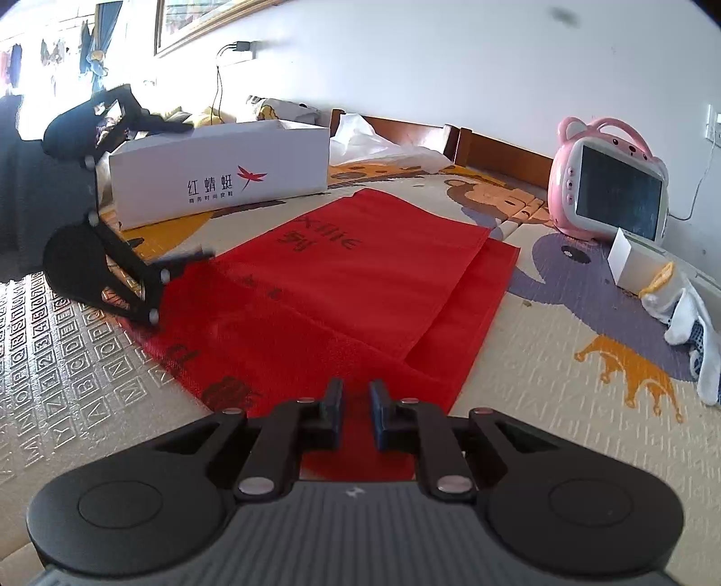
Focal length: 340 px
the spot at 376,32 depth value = 735 millimeters
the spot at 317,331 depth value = 181 millimeters
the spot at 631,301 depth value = 286 millimeters
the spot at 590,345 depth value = 219 millimeters
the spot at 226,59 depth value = 1101 millimeters
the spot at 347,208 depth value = 367 millimeters
